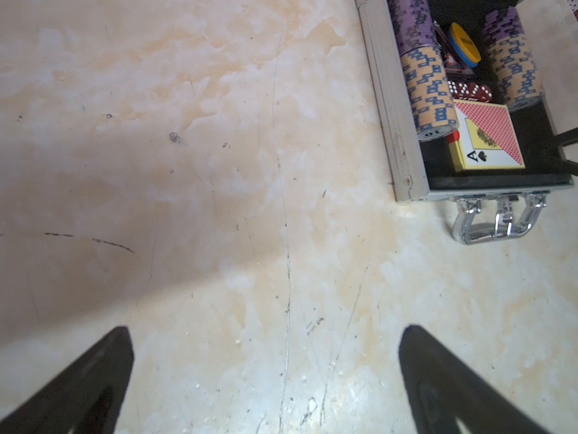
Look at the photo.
(1) left or right of the gripper, the metal handle @ (496, 225)?
A. right B. left
Solution: A.
(2) Compute the distance along the gripper's forward axis from the finger tips to the metal handle @ (496, 225).
A. 46.2 cm B. 15.5 cm C. 79.8 cm D. 26.8 cm
Solution: B.
